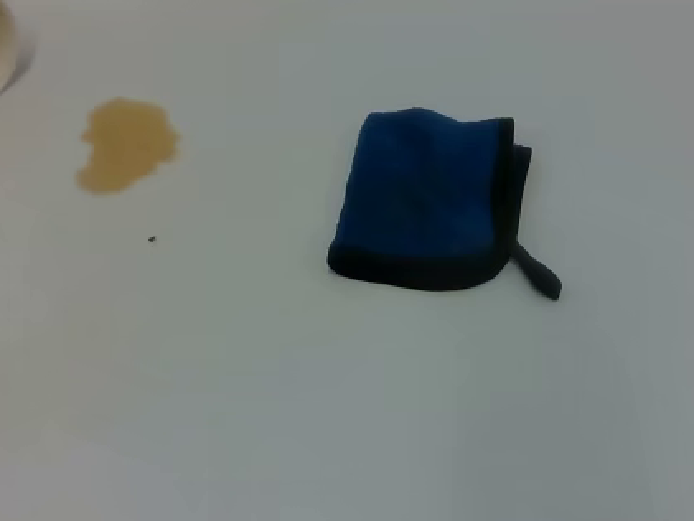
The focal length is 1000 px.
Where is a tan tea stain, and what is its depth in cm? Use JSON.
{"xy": [126, 144], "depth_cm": 63.8}
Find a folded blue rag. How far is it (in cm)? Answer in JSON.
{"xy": [426, 201], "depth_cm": 58.5}
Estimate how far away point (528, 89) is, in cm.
65.7
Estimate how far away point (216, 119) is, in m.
0.65
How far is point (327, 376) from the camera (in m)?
0.55
